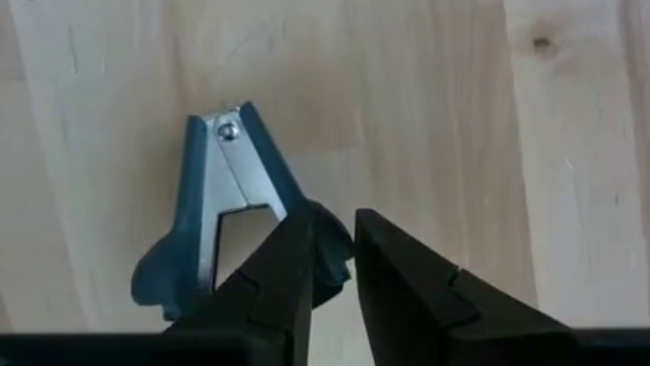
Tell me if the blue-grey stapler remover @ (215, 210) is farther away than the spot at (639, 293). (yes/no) No.
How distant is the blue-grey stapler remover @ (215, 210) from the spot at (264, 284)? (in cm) 4.8 centimeters.
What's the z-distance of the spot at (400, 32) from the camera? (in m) 0.130 meters.
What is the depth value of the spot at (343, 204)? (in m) 0.138 meters.
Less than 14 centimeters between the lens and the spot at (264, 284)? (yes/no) Yes.
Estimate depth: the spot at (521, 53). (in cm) 13.3 centimeters.
